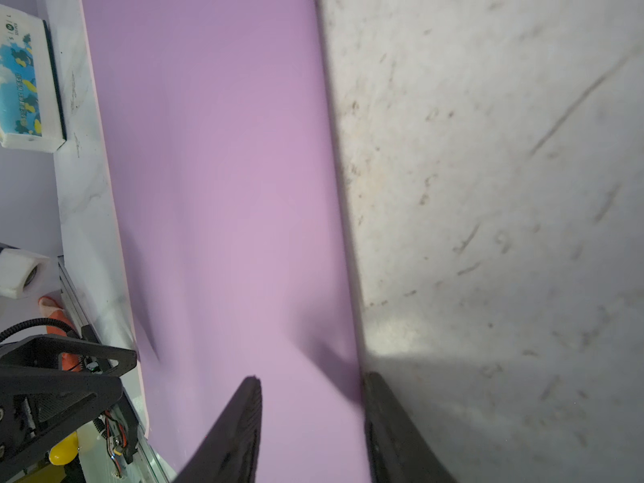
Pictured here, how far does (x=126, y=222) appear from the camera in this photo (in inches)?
8.92

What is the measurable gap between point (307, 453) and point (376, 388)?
6.2 cm

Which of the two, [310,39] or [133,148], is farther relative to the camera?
[133,148]

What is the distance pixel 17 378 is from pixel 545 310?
26.6cm

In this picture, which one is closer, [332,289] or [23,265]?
[332,289]

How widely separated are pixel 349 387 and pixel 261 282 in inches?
2.07

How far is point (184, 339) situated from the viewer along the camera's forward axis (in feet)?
0.59

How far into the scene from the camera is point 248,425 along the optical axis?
3.07 inches

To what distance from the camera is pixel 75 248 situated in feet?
1.30

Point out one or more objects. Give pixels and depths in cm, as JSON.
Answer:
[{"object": "tissue pack", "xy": [20, 79], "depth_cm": 30.1}]

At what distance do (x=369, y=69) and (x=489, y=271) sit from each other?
63 mm

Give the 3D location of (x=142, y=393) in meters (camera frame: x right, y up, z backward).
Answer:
(-0.183, -0.145, -0.272)

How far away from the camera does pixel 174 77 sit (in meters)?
0.14

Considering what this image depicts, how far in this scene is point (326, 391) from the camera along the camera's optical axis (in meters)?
0.11

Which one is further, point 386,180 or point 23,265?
point 23,265

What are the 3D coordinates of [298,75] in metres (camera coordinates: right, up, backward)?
(-0.008, 0.053, -0.091)

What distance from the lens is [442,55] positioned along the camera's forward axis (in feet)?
0.23

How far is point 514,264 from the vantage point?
0.223 feet
